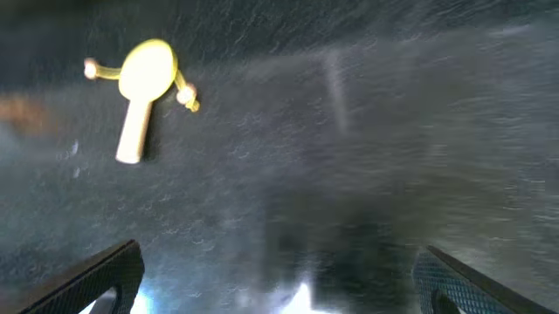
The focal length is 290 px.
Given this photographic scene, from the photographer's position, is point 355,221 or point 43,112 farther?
point 43,112

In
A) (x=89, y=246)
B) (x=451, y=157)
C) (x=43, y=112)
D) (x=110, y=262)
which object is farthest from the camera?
(x=43, y=112)

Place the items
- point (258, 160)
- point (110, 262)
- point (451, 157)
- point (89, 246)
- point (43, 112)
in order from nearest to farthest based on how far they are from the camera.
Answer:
1. point (110, 262)
2. point (451, 157)
3. point (258, 160)
4. point (89, 246)
5. point (43, 112)

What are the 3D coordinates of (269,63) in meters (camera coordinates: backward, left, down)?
(-0.215, 0.006, -0.073)

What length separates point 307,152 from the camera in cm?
19.1

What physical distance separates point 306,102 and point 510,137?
0.122 m

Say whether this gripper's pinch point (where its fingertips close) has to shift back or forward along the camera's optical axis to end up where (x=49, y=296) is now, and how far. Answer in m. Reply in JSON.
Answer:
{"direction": "back", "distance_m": 0.036}

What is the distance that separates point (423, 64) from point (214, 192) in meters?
0.163

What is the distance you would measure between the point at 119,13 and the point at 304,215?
0.260m

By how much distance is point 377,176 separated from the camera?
0.575 feet

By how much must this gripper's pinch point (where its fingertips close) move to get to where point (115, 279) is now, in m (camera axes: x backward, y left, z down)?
(0.019, 0.046, 0.003)

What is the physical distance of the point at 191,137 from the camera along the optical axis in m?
0.217

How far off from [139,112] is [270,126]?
10.3cm

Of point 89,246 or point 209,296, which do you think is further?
point 89,246

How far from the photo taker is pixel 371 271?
0.163 metres

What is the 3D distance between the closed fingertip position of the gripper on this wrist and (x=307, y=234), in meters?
0.082

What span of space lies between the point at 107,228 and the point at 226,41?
0.173 meters

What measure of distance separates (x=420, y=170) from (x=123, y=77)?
0.233 meters

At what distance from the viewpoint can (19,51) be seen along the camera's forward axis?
300mm

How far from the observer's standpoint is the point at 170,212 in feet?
0.677

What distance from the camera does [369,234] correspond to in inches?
6.63

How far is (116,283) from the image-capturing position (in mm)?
81

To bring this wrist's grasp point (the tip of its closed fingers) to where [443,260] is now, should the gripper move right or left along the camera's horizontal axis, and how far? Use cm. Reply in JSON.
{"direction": "right", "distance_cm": 4.8}

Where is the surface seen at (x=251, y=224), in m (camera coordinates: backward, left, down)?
(-0.188, 0.017, 0.043)

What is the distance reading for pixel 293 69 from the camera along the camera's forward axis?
0.682 ft

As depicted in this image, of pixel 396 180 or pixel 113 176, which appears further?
pixel 113 176

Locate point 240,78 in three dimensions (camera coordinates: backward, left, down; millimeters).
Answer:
(-218, 28, -62)
